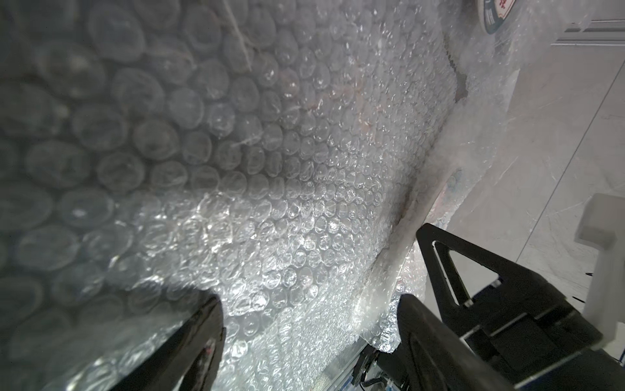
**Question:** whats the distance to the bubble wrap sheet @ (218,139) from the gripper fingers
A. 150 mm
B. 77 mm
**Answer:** B.

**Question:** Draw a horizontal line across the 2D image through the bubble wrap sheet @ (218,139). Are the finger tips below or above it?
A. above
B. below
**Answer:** B.

